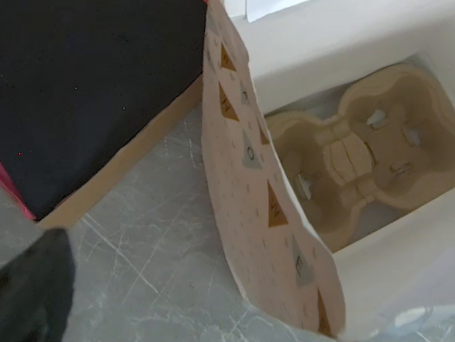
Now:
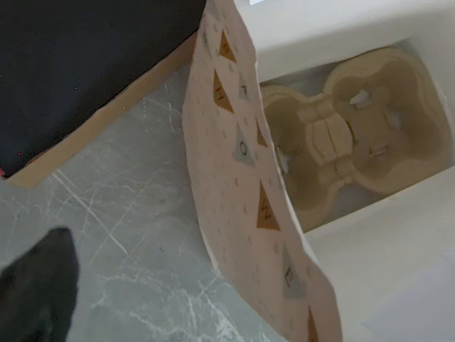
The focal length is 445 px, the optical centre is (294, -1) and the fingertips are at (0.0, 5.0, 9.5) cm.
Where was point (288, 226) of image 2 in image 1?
[293, 214]
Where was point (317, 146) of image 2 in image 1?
[335, 167]
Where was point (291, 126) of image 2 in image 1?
[309, 150]
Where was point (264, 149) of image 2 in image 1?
[267, 148]
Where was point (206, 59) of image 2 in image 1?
[211, 77]
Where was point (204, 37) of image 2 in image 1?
[208, 55]
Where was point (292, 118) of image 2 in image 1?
[309, 143]
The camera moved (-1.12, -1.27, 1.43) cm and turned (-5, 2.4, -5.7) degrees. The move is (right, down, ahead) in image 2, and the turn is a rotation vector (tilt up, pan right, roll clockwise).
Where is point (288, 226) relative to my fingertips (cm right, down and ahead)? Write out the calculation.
Match in image 1: (293, 214)
Lens distortion: small
Corrected for the turn = (293, 214) rotated by (5, -2.4, 5.7) degrees = (256, 166)
Shift in y = 166 - 226 = -60 px
Pixels from centre = 166 - (-1) = 167 px
Depth = (focal length * move down - pixels from centre * move ahead) / shift = (445 * (-1.27) - 167 * 1.43) / (-60) = (-565.15 - 238.81) / (-60) = -803.96 / (-60) = 13.4 cm
Right of the camera ≈ -0.2 cm
Down from the camera ≈ 6.4 cm
Offset = (right, down, depth) - fingertips = (-0.2, 6.4, 13.4) - (0.0, 5.0, 9.5) = (-0.2, 1.4, 3.9) cm
Between the fingers? no
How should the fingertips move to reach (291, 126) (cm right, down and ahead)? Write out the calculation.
Match in image 1: (309, 150)
Lens distortion: small, but non-square pixels can throw off triangulation
Depth ≈ 36.0 cm
Right of the camera ≈ -0.3 cm
Down from the camera ≈ 9.6 cm
Offset = (right, down, depth) - fingertips = (-0.3, 9.6, 36.0) - (0.0, 5.0, 9.5) = (-0.3, 4.6, 26.5) cm
Between the fingers? no
